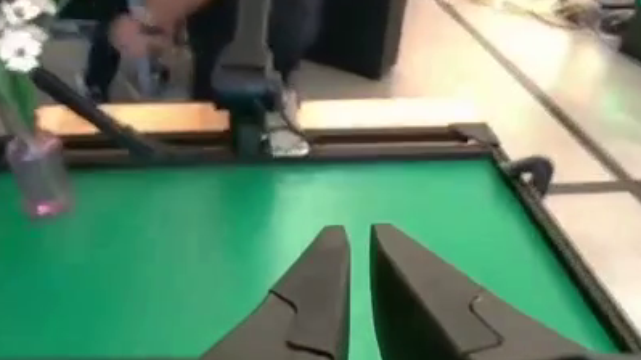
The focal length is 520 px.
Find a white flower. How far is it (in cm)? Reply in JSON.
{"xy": [20, 49], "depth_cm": 48.3}
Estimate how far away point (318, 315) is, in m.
0.068
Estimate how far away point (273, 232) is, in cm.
64.1
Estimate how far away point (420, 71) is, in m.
2.971
